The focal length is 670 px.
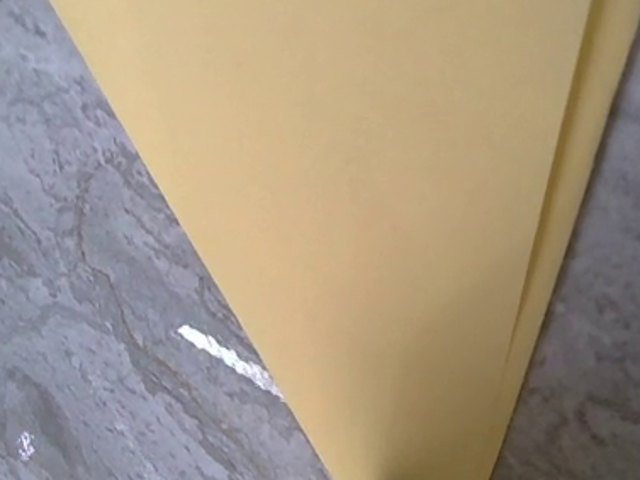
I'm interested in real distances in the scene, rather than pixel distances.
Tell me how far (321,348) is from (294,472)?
2.6cm

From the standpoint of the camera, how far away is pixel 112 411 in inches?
5.12

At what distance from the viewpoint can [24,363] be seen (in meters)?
0.147

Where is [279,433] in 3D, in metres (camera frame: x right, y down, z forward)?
(-0.006, 0.030, 0.102)

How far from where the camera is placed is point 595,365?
2.61 inches

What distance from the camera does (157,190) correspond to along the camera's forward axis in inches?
3.98

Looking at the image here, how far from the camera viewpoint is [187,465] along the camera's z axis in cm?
12.0

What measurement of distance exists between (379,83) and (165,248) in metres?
0.048

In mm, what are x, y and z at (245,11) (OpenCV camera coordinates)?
(-8, -26, 80)

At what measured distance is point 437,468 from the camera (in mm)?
83

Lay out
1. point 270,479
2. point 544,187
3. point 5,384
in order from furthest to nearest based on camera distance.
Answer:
point 5,384, point 270,479, point 544,187

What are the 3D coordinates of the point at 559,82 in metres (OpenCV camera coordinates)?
(0.022, -0.014, 0.060)

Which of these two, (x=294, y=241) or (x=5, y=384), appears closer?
(x=294, y=241)

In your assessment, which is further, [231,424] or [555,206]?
[231,424]

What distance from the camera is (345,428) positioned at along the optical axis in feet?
0.298

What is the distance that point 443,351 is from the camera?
76mm

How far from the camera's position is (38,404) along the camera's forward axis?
0.490 ft

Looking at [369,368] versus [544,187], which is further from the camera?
[369,368]

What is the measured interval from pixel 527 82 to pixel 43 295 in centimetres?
10.4

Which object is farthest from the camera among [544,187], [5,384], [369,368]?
[5,384]

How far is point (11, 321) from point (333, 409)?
0.085m
